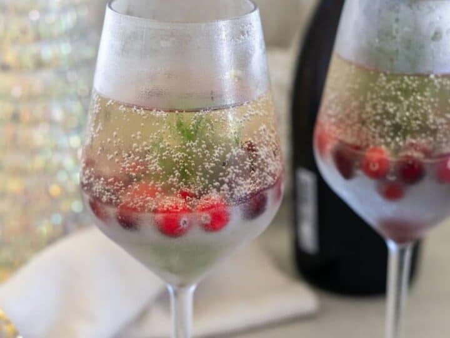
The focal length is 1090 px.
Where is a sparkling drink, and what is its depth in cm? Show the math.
Position in the image: (182, 181)
Edge pixels: (80, 179), (281, 181)
Size in the image = sqrt((281 - 80)**2 + (181 - 179)**2) = 201 px
Real size ~ 8.6 cm
Depth = focal length * real size / size in the image = 1090 * 8.6 / 201 = 46.6 cm
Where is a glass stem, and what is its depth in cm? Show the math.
Position in the image: (181, 310)
Edge pixels: (181, 337), (182, 286)
Size in the image = sqrt((182 - 181)**2 + (337 - 286)**2) = 51 px
Real size ~ 2.4 cm
Depth = focal length * real size / size in the image = 1090 * 2.4 / 51 = 51.3 cm
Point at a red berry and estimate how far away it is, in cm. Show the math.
Position in the image: (173, 217)
Edge pixels: (170, 198), (175, 236)
Size in the image = sqrt((175 - 170)**2 + (236 - 198)**2) = 38 px
Real size ~ 1.7 cm
Depth = focal length * real size / size in the image = 1090 * 1.7 / 38 = 48.8 cm
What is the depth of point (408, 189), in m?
0.53
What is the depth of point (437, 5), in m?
0.52
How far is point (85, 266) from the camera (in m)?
0.64
